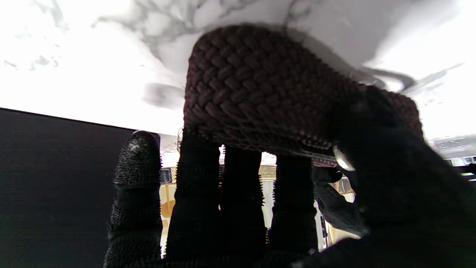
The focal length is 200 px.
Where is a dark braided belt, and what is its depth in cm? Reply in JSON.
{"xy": [265, 92], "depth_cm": 6.5}
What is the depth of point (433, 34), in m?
0.080
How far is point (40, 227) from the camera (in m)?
0.118
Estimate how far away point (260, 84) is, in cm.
6.5
